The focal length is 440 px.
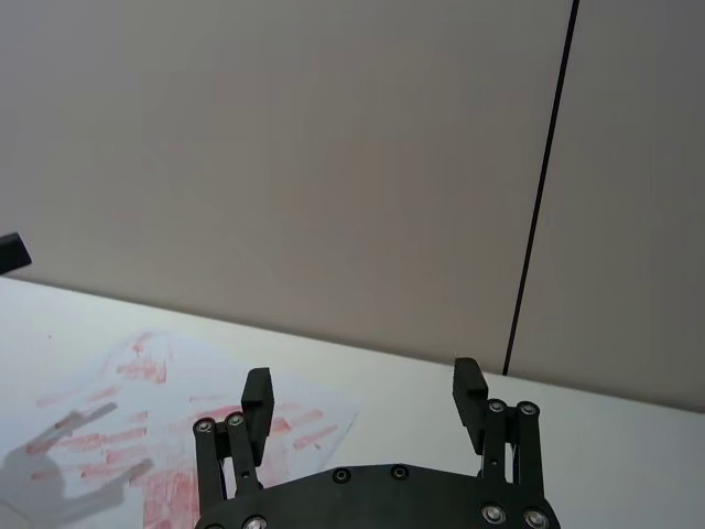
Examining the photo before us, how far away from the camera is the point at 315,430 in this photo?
38.7cm

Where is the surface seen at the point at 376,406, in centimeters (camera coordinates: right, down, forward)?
(2.4, 13.4, 41.1)

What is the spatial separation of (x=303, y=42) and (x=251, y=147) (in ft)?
0.353

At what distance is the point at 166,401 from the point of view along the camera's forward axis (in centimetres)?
41.3

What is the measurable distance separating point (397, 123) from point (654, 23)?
7.13 inches

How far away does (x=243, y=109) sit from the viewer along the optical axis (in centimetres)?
39.5

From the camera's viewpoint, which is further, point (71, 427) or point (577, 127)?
point (71, 427)

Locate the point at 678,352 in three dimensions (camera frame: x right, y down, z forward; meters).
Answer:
(0.285, 0.076, 0.375)

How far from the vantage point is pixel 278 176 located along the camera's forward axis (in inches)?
16.48

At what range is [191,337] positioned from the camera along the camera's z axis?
1.618 ft

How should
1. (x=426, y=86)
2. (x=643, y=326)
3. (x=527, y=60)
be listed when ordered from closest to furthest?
(x=527, y=60) → (x=426, y=86) → (x=643, y=326)

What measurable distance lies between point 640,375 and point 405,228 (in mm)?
256

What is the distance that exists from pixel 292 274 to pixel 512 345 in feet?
0.780

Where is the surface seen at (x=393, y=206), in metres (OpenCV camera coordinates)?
(0.039, -0.053, 0.396)

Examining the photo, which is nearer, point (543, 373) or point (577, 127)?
point (577, 127)

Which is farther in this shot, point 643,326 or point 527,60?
point 643,326

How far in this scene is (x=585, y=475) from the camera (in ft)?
1.141

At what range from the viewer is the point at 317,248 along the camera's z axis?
0.445 metres

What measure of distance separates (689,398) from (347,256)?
34.2cm

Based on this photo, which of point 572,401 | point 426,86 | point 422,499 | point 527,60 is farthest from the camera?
point 572,401

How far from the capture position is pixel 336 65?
0.351m

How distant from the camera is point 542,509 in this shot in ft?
0.329

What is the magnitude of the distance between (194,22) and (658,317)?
471mm
